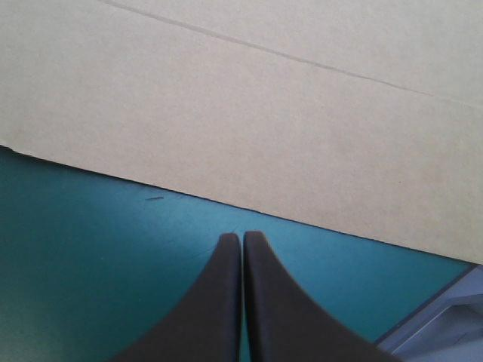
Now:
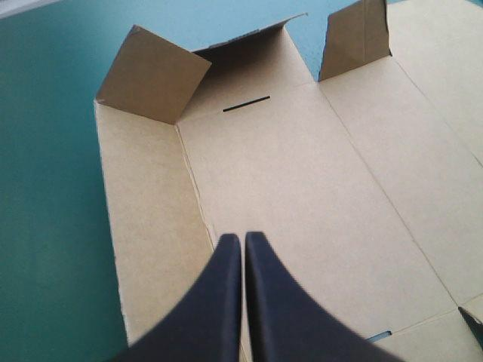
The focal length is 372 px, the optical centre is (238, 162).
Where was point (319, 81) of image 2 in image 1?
out of view
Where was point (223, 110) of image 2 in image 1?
out of view
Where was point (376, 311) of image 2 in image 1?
[255, 106]
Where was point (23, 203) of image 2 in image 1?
out of view
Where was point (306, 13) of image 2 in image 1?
out of view
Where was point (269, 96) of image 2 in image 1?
out of view
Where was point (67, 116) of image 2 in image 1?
out of view
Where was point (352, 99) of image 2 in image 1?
out of view
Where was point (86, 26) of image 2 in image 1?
out of view
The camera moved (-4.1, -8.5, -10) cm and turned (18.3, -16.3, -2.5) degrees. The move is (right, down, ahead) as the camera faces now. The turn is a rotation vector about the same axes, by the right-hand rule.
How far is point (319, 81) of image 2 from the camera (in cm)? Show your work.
Same point in image 1: out of view, so can't triangulate
Estimated depth ≈ 45.2 cm
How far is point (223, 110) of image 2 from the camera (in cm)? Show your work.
Same point in image 1: out of view, so can't triangulate
Estimated depth ≈ 44.3 cm
